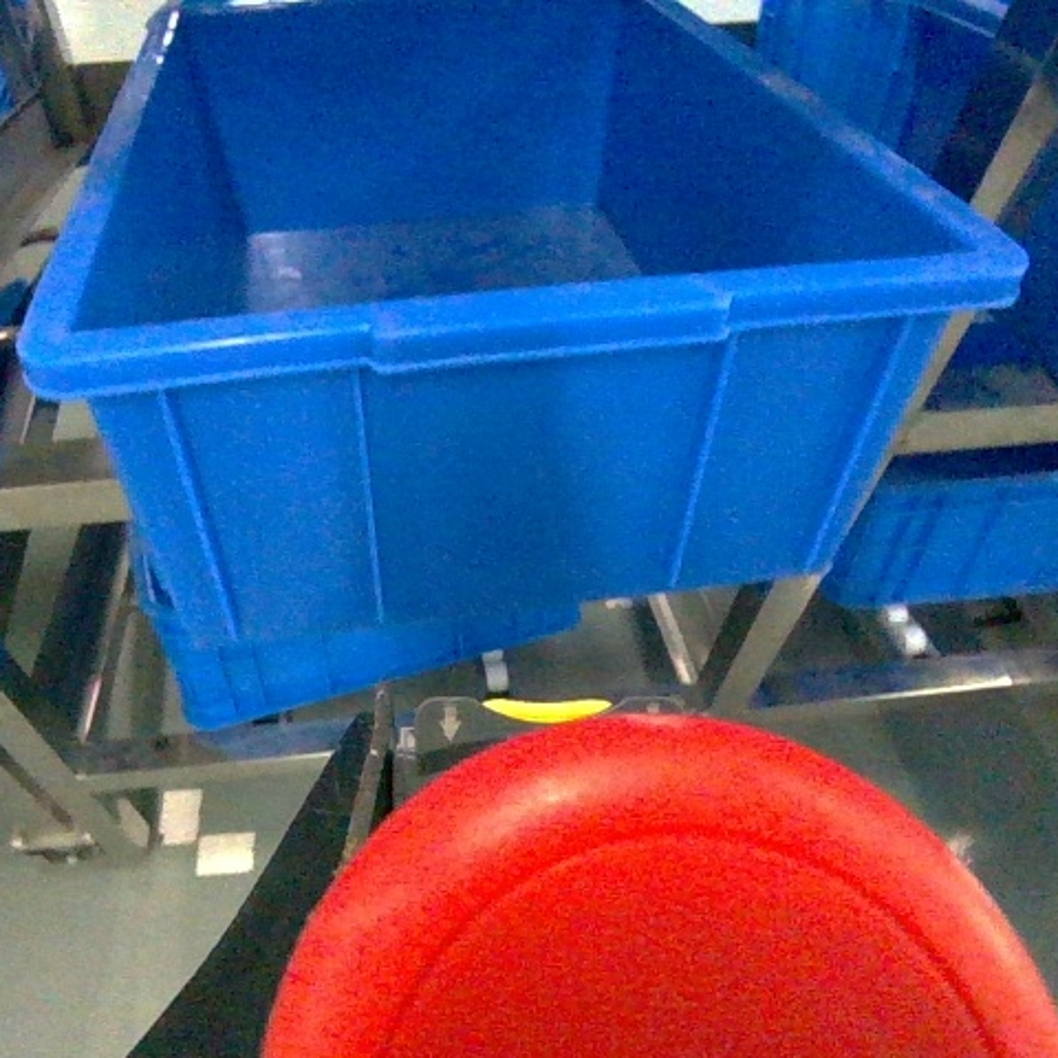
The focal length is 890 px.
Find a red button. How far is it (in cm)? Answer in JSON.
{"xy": [664, 904], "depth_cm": 6.3}
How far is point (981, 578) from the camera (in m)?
0.957
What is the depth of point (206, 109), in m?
0.669
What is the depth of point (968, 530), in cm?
90.2
